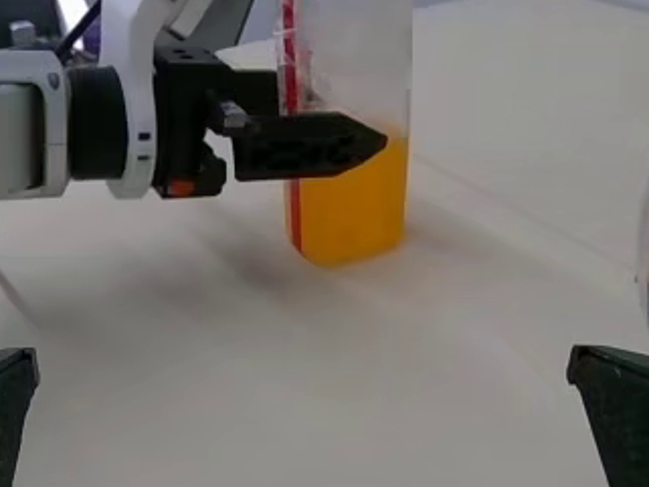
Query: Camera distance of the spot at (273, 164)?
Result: 0.349 m
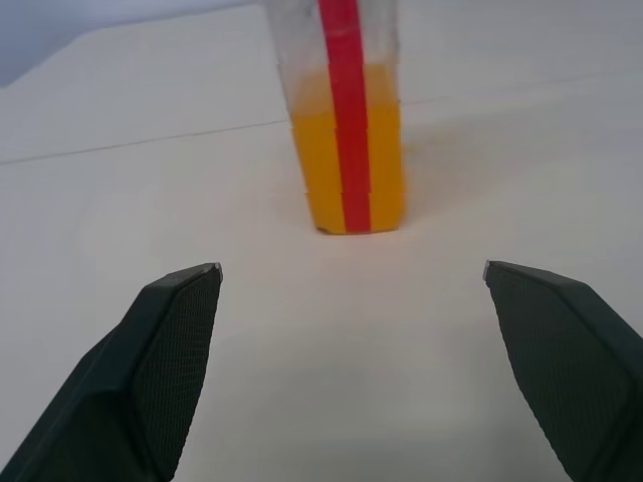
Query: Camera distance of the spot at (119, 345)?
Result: 0.063 m
